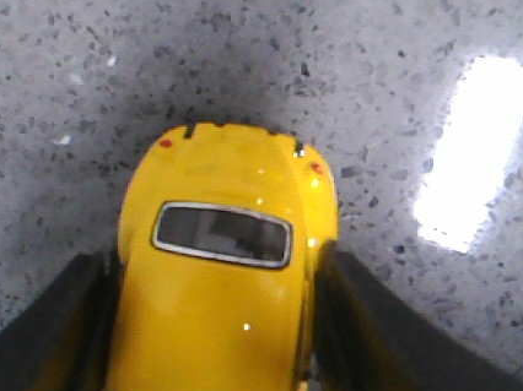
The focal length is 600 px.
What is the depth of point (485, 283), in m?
0.14
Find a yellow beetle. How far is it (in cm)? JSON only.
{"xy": [228, 212], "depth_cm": 11.1}
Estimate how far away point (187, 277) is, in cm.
10.8
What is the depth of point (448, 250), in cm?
13.7
